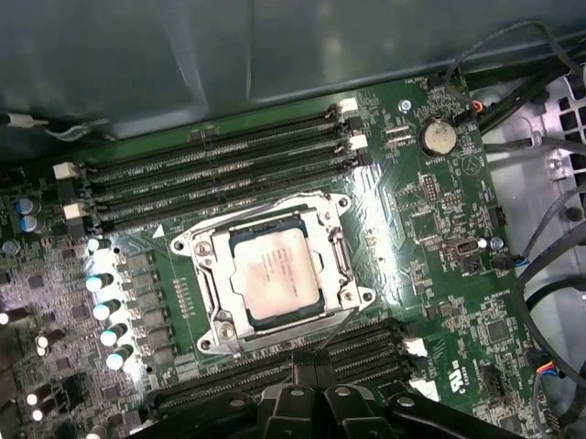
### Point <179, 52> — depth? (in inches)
5.1 in.

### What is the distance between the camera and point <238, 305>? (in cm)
19.4 cm.

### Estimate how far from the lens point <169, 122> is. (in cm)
19.4 cm.

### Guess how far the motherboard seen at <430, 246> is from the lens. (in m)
0.216 m.

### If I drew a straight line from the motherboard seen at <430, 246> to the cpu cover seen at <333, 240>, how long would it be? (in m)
0.061 m.

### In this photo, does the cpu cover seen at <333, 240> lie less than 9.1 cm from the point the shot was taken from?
No.

